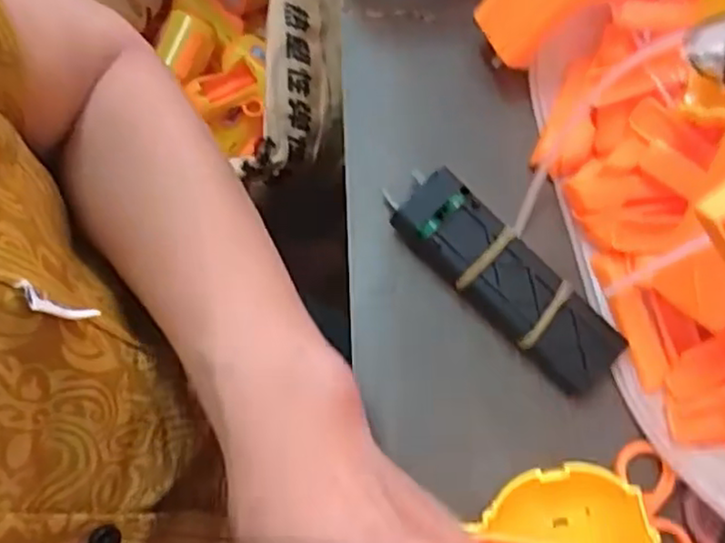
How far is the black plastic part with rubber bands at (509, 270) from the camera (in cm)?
29.1
